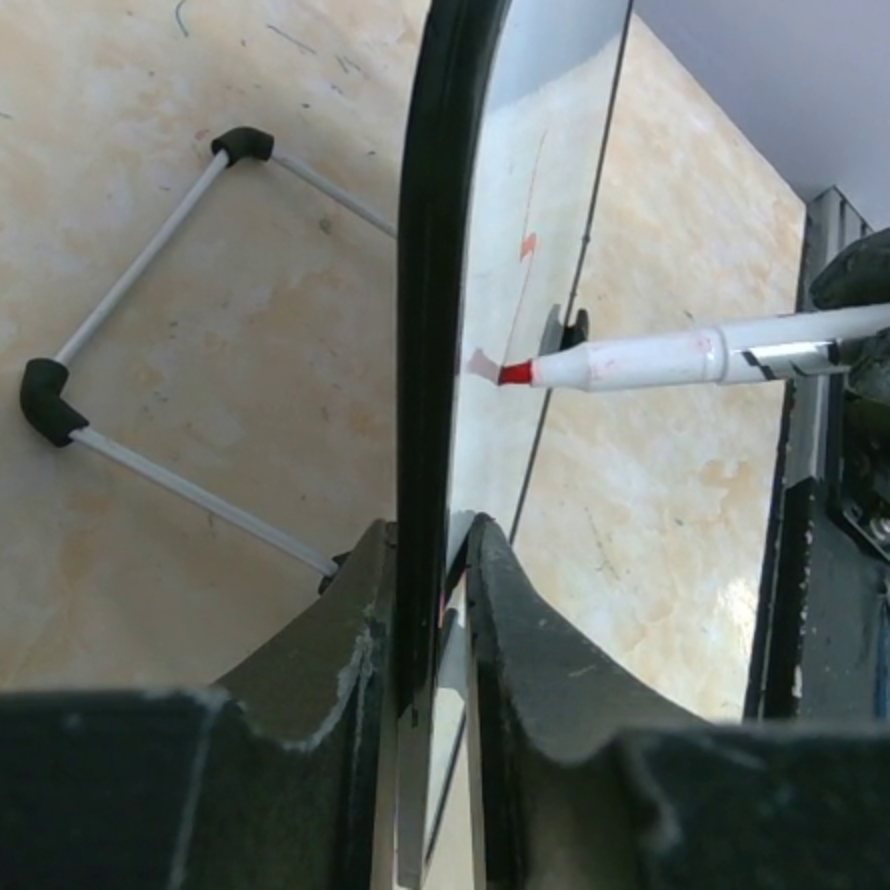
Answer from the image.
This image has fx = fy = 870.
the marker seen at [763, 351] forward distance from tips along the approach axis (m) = 0.012
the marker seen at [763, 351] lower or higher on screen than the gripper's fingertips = higher
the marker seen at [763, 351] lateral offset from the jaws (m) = right 0.050
